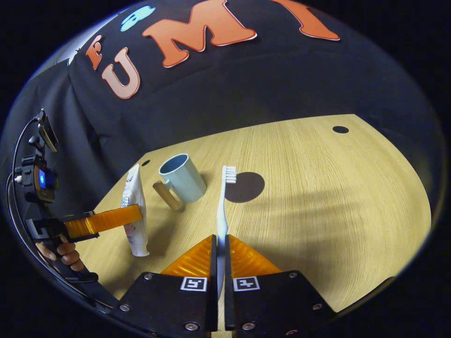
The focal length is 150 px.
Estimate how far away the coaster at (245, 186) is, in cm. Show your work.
Actual size: about 7.7 cm
Edge pixels: (226, 187), (264, 187)
Size in the image = 264 - 226 = 38 px
Distance from the camera = focal length * actual size / size in the image = 150 * 7.7 / 38 = 30.4 cm
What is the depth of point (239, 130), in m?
0.536
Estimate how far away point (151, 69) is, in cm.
39.6
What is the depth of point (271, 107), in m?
0.441
